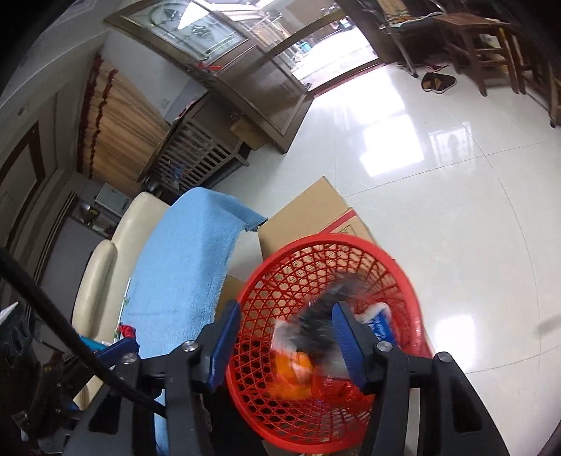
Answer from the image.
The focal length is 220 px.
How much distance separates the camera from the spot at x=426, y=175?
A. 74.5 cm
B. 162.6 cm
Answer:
A
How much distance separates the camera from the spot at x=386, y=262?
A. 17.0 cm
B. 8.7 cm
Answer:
A
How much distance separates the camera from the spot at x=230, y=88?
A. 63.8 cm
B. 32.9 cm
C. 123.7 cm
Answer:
C
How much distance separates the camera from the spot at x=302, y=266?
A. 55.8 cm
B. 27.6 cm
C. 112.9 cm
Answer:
B
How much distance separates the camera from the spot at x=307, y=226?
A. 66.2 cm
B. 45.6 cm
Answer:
B
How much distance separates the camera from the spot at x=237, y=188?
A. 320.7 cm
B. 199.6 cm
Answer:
B
